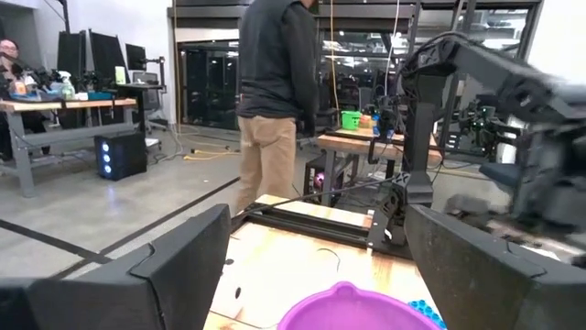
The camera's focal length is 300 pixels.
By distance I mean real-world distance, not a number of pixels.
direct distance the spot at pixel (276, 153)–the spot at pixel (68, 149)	3.52 meters.
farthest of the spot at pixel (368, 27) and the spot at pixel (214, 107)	The spot at pixel (214, 107).
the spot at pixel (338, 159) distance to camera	2.25 meters.
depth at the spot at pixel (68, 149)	3.62 meters.
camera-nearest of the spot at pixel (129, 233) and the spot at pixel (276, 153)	The spot at pixel (276, 153).
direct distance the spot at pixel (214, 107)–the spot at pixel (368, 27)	2.88 meters.
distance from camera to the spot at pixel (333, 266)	0.60 meters.
